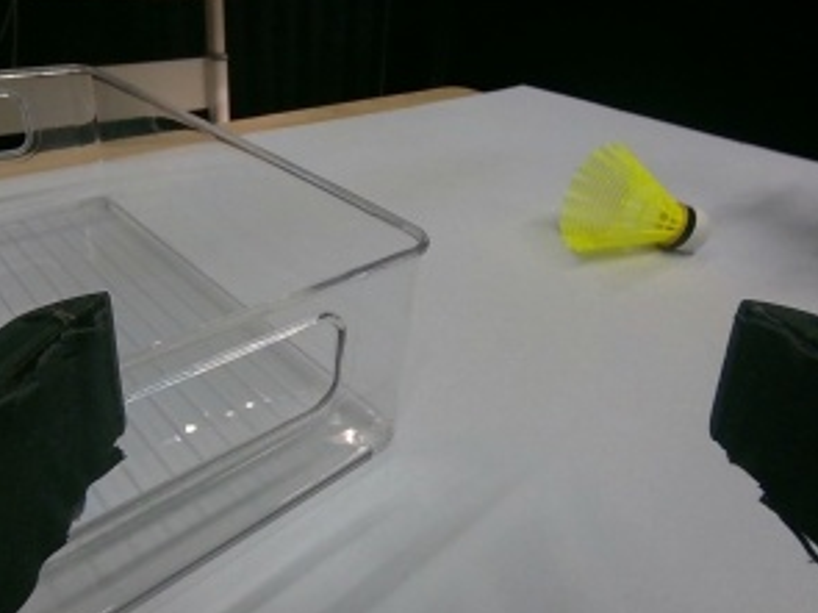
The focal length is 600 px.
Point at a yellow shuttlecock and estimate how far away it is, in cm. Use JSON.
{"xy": [619, 209], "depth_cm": 33.5}
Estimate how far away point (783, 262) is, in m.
0.362
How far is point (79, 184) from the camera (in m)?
0.359
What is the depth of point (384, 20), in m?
1.544
